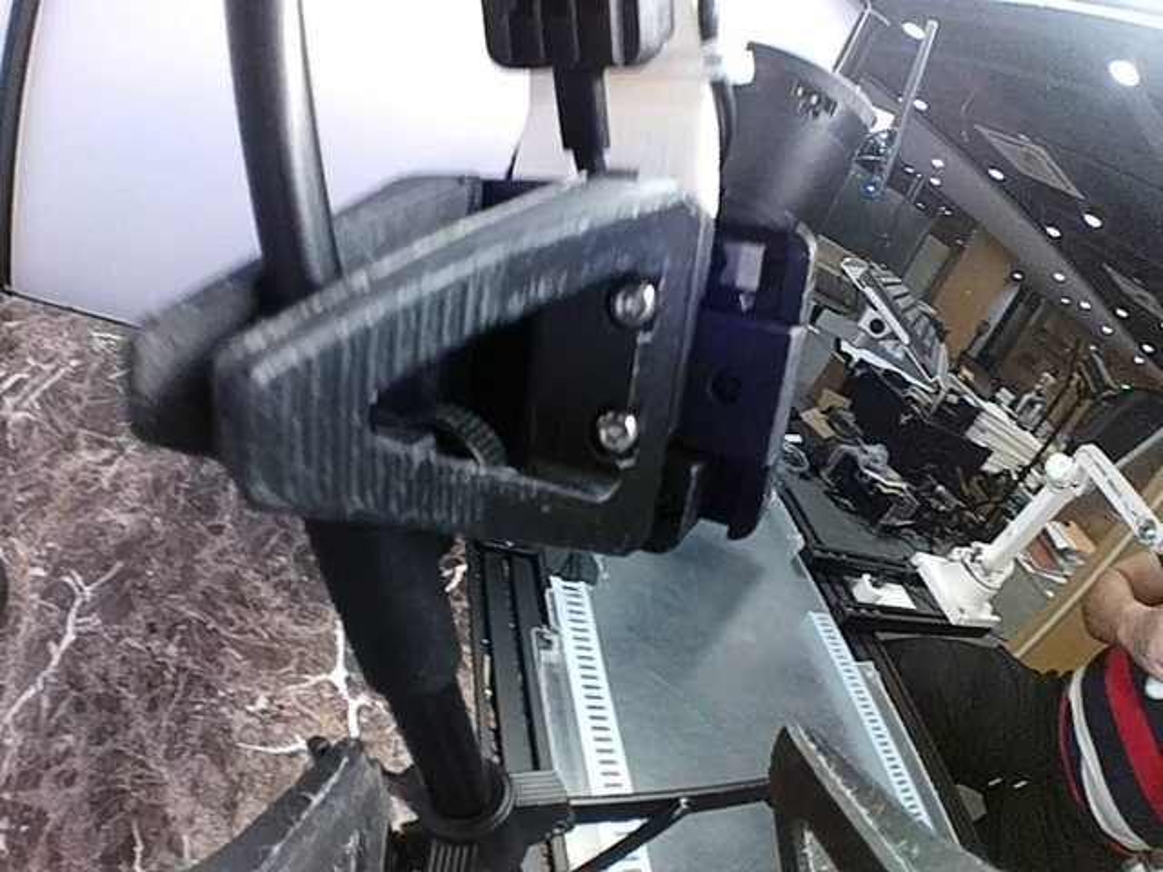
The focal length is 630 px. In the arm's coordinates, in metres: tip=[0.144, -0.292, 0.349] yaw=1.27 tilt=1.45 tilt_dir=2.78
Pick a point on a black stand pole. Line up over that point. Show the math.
Black stand pole: at (382, 576)
Spot straight below the gripper: (510, 836)
Error right in the image ~ -0.039 m
Error up in the image ~ 0.012 m
Image right, in the arm's axes = (cos(yaw), sin(yaw)) = (cos(1.27), sin(1.27)) = (0.296, 0.955)
Image up, in the arm's axes = (-sin(yaw), cos(yaw)) = (-0.955, 0.296)
Move = error right * image right + error up * image up = -0.039 * (0.296, 0.955) + 0.012 * (-0.955, 0.296) = (-0.023, -0.034) m
Goal = tip + move = (0.144, -0.292) + (-0.023, -0.034) = (0.121, -0.326) m
Length of the move = sqrt((-0.023)**2 + (-0.034)**2) = 0.041 m
Lined up before the move (within 0.02 m)? 0.041 >= 0.02, so no
